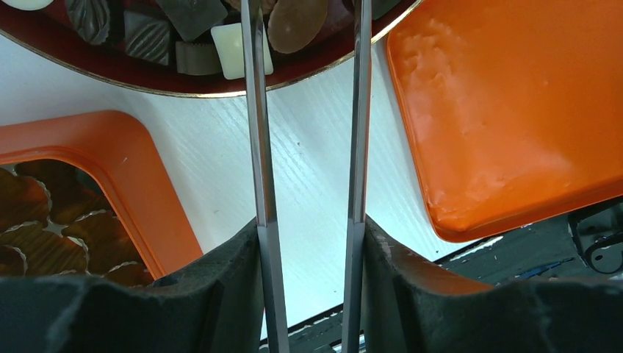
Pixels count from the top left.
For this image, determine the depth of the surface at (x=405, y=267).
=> I'd estimate 8 cm.
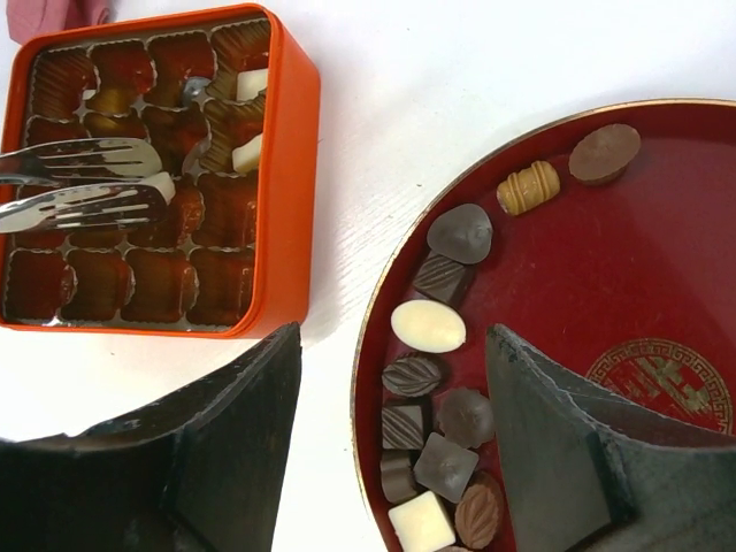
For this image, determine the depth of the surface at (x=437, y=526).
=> I'd estimate 25 cm.
